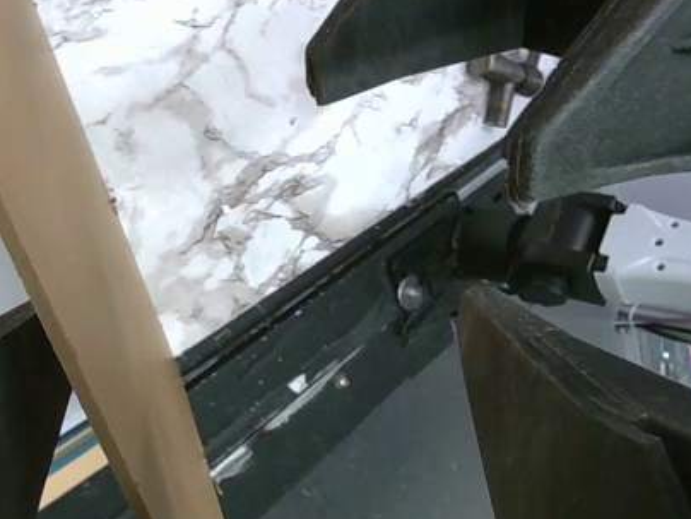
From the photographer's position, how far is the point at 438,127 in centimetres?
58.9

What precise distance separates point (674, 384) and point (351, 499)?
510 mm

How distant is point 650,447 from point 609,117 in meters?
0.065

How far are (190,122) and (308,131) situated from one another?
0.327ft

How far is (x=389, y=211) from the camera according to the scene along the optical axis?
0.558 meters

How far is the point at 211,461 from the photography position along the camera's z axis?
463 mm

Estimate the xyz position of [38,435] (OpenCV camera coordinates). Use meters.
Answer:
(-0.055, 0.032, 0.118)

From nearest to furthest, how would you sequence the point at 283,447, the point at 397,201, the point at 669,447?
the point at 669,447
the point at 283,447
the point at 397,201

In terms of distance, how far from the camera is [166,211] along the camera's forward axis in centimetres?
41.5

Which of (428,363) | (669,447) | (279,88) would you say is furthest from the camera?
(428,363)

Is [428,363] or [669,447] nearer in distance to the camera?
[669,447]

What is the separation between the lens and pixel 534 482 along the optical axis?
107mm

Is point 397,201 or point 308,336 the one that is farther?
point 397,201

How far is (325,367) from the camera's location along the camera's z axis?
53.1 cm

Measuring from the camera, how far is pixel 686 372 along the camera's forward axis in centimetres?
96.9

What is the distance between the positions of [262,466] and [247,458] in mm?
18

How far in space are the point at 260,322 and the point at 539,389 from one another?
38.9cm

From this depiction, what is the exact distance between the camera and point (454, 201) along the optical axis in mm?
612

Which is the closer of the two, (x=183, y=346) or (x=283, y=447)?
(x=183, y=346)

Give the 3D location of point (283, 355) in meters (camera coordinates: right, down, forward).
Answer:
(-0.047, 0.070, 0.499)

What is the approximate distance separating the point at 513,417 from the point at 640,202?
30.65 inches

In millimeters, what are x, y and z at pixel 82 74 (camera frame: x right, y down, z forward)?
(-149, -105, 366)

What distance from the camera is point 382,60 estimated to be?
180mm
